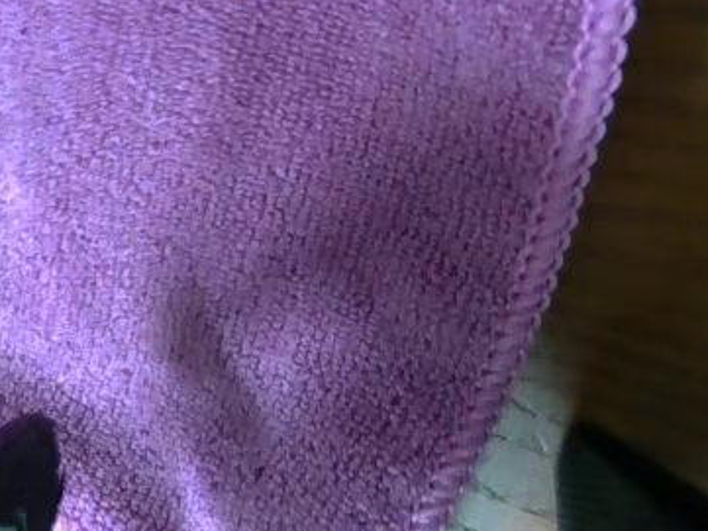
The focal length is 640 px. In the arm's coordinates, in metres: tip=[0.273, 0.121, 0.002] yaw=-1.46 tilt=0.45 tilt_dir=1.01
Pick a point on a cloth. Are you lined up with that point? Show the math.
Cloth: pixel (138, 142)
Spot straight below the gripper: (319, 447)
Gap right in the picture ≈ -0.034 m
Gap up in the picture ≈ 0.048 m
Picture right, in the arm's axes = (cos(yaw), sin(yaw)) = (cos(-1.46), sin(-1.46)) = (0.111, -0.994)
Picture up, in the arm's axes = (-sin(yaw), cos(yaw)) = (0.994, 0.111)
Move = gap right · picture right + gap up · picture up = -0.034 · (0.111, -0.994) + 0.048 · (0.994, 0.111) = (0.044, 0.039) m
Goal = tip + move = (0.273, 0.121) + (0.044, 0.039) = (0.317, 0.160) m
Distance to move = √(0.044² + 0.039²) = 0.059 m
Lined up (within 0.02 m)? 0.059 ≥ 0.02, so no
